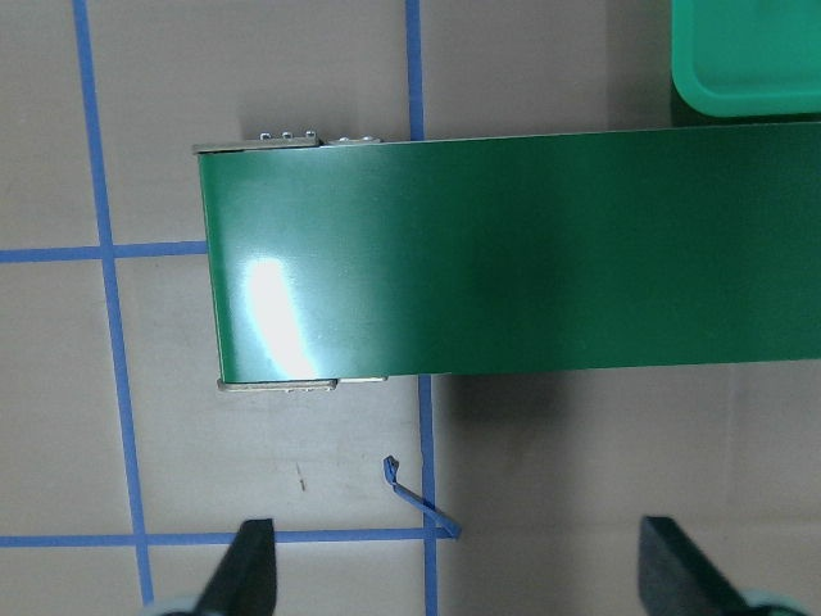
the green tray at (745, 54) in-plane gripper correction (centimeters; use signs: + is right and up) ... 22.5, 21.2
